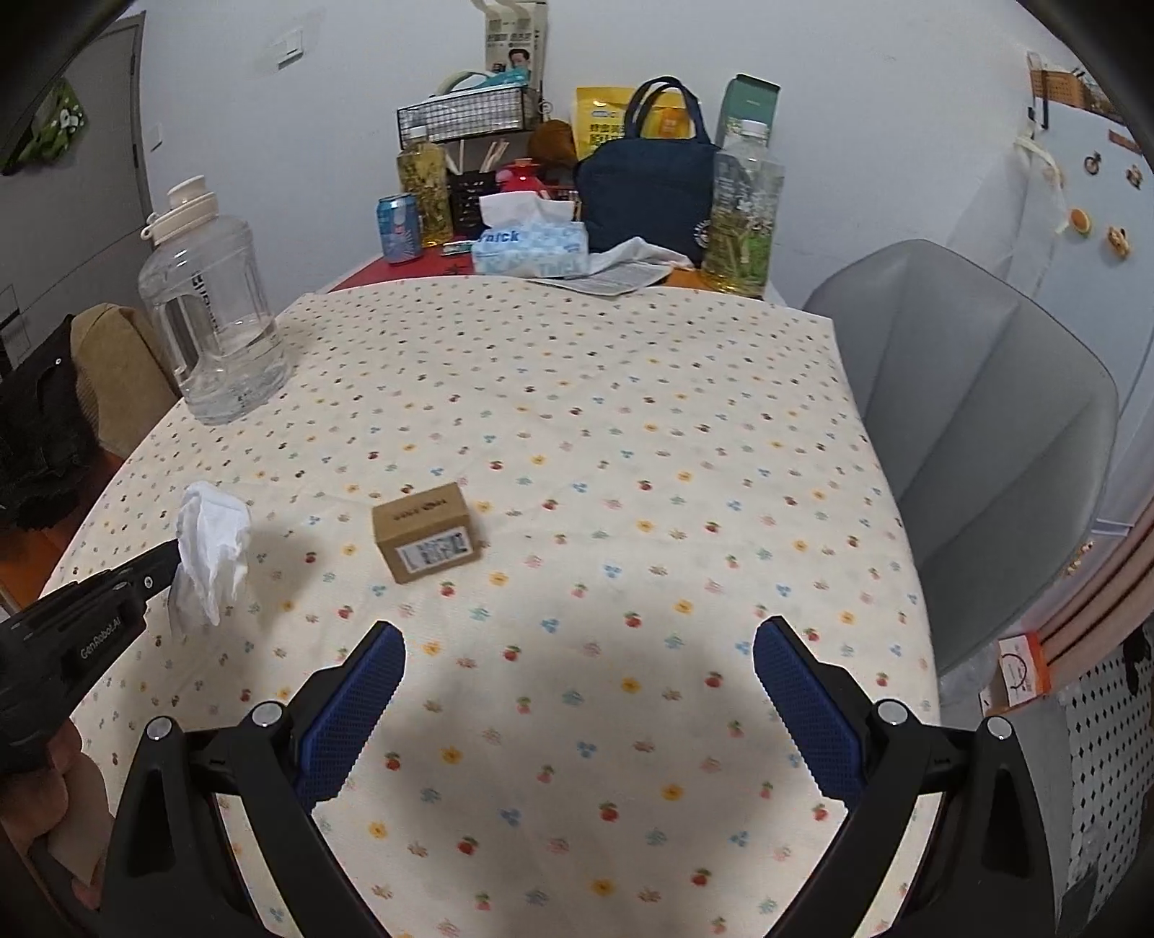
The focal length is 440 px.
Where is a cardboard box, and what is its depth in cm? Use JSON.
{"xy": [423, 532], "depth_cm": 19.2}
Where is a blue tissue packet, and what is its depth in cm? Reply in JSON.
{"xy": [539, 249], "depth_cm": 46.1}
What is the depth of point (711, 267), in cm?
49.0
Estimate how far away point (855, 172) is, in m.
0.597
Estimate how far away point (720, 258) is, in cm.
47.1
